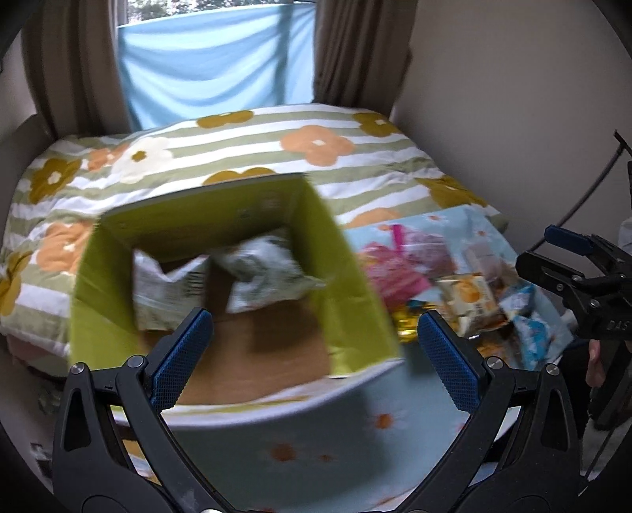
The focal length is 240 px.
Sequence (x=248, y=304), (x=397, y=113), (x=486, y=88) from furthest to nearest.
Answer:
(x=397, y=113) → (x=486, y=88) → (x=248, y=304)

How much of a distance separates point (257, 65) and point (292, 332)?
119.2 cm

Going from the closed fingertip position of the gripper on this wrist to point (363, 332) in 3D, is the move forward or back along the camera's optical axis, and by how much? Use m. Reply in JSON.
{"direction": "forward", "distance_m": 0.075}

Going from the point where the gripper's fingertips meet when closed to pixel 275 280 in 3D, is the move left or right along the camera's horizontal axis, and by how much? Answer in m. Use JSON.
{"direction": "left", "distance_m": 0.040}

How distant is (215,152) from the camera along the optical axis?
0.732 m

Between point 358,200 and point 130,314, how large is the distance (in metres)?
0.603

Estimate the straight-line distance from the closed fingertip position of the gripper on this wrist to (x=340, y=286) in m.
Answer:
0.108

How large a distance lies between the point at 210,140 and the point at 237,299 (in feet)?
2.440

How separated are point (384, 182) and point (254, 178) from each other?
0.573 meters

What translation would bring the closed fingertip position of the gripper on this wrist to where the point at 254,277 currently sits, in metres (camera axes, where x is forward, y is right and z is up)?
(0.112, -0.063, 0.001)

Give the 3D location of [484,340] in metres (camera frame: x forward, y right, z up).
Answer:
(0.291, 0.262, -0.151)

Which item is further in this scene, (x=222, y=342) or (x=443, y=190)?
(x=443, y=190)

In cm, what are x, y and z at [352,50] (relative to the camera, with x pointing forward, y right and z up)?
(89.8, 17.8, 94.5)

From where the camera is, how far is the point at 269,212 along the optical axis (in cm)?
29.3

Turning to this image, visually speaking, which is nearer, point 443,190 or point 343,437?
point 343,437

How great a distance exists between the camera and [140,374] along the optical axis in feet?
0.182

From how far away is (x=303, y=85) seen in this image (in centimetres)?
105.4

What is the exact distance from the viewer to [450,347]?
7.5 centimetres

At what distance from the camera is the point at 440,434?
20.0 centimetres

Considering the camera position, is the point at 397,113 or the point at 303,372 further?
the point at 397,113

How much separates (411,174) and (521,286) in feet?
1.948

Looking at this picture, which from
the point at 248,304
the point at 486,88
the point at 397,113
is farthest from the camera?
the point at 397,113

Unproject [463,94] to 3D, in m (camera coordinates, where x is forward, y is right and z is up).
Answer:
(0.714, 0.600, 0.611)

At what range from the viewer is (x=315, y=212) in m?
0.261

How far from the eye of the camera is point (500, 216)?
0.601 metres

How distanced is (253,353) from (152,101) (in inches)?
47.45

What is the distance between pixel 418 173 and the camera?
78.4 centimetres
